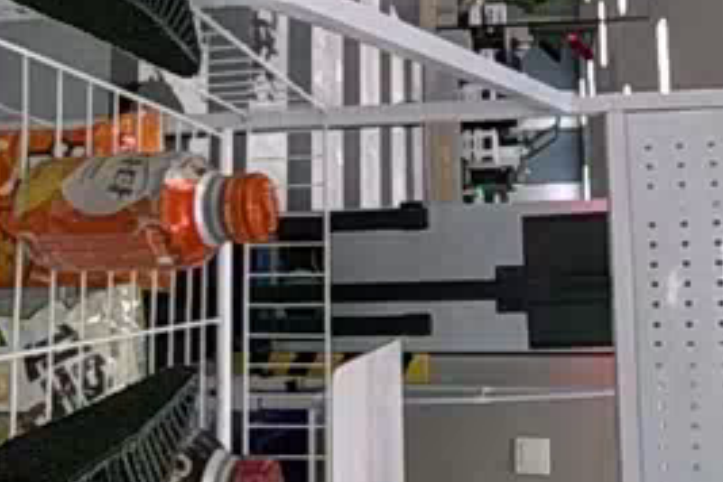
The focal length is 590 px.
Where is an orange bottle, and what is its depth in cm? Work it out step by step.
Position in the image: (125, 212)
Edge pixels: (14, 211), (277, 211)
Size in pixels = 277 - 14 = 263 px
Physical size: about 13.6 cm
Depth = focal length * physical size / size in pixels = 590 * 13.6 / 263 = 30.5 cm
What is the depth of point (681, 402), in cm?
46.3
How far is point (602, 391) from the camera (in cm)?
187.7
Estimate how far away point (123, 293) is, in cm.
53.7
